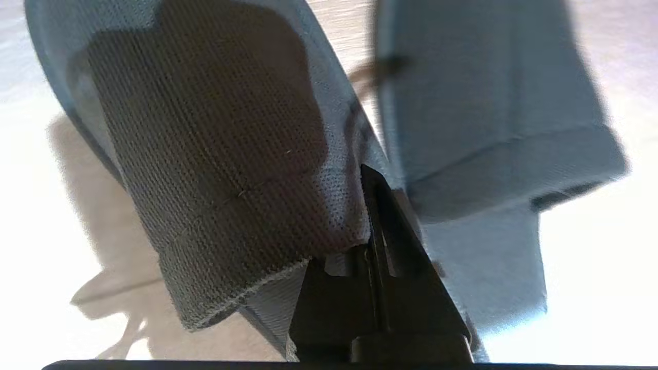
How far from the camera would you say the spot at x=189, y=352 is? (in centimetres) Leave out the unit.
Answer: 16.5
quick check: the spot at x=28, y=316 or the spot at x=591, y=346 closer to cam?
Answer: spot at x=28, y=316
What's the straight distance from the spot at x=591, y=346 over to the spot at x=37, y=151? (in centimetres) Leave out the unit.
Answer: 37.2
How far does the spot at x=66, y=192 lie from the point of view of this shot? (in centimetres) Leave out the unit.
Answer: 14.3
